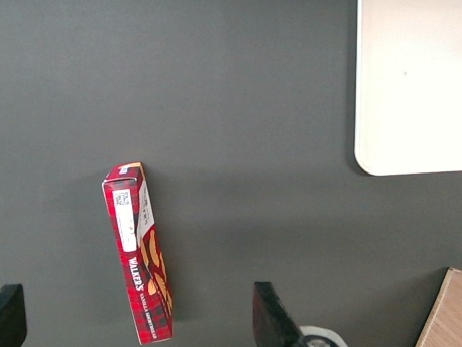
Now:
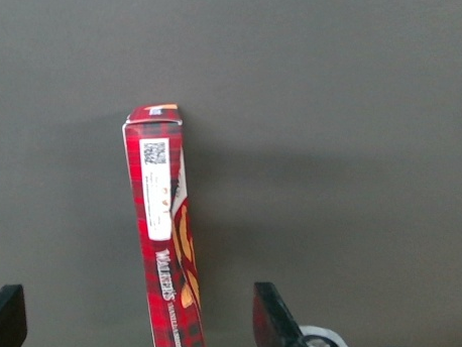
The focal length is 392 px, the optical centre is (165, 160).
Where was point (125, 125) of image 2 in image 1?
[103, 182]
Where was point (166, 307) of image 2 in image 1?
[139, 295]
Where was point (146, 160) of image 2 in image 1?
[117, 203]
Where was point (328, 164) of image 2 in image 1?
[249, 193]
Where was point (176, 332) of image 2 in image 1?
[147, 312]
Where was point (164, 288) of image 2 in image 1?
[136, 283]
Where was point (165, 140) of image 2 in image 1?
[128, 190]
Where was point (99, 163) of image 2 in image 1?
[93, 205]
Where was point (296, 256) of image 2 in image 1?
[236, 260]
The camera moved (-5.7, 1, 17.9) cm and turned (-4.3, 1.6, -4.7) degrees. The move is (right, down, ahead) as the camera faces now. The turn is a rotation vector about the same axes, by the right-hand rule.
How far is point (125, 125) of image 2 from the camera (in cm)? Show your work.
Match in image 1: (103, 182)
Lens distortion: small
Without the rotation = (103, 182) rotated by (4.3, -1.6, 4.7) degrees = (91, 147)
Shift in x = 91 - 125 = -34 px
Pixels from centre = 91 - 165 = -74 px
Depth = (focal length * move right - pixels from centre * move ahead) / shift = (392 * (-5.7) - (-74) * 17.9) / (-34) = (-2234.4 - (-1324.6)) / (-34) = -909.8 / (-34) = 26.8 cm
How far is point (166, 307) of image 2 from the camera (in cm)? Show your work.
Match in image 1: (139, 295)
Lens distortion: small
Without the rotation = (139, 295) rotated by (4.3, -1.6, 4.7) degrees = (119, 260)
Shift in x = 119 - 166 = -47 px
Pixels from centre = 119 - 165 = -46 px
Depth = (focal length * move right - pixels from centre * move ahead) / shift = (392 * (-5.7) - (-46) * 17.9) / (-47) = (-2234.4 - (-823.4)) / (-47) = -1411 / (-47) = 30.0 cm
